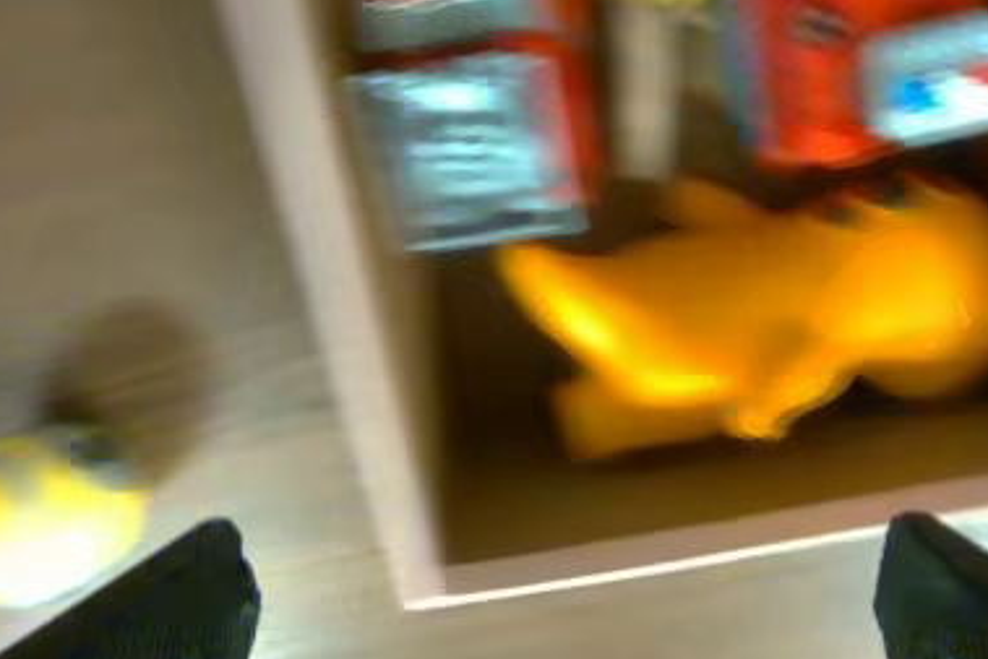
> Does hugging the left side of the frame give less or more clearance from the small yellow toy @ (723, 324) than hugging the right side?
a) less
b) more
b
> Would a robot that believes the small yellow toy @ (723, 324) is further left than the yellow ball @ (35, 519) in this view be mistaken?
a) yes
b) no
a
